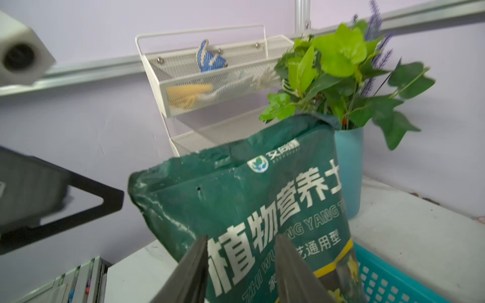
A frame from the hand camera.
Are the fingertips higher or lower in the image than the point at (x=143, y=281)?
higher

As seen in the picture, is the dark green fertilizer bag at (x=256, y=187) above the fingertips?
yes

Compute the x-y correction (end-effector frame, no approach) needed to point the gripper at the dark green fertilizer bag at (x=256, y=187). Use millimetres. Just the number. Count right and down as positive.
[12, -2]

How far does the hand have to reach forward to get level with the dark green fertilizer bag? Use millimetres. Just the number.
45

